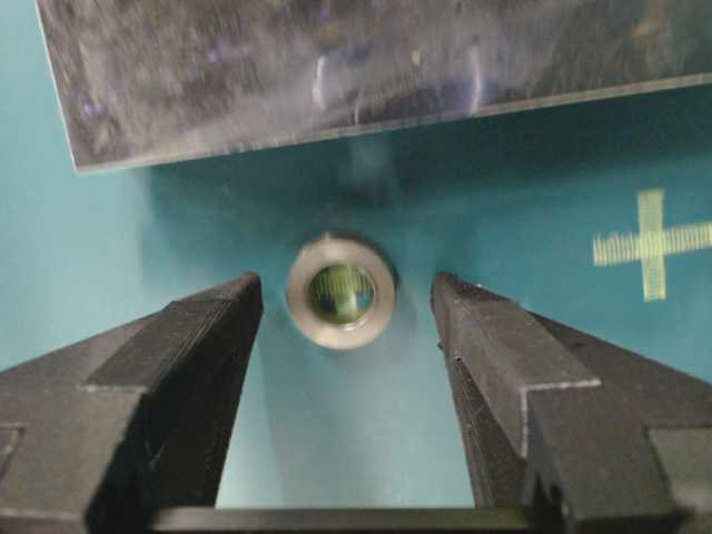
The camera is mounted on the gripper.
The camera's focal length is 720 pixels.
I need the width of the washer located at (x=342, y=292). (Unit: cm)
2.6 cm
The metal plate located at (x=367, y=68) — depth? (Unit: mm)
136 mm
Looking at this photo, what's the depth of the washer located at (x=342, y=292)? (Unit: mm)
172 mm
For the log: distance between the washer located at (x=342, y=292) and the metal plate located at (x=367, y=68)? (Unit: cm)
5.6 cm
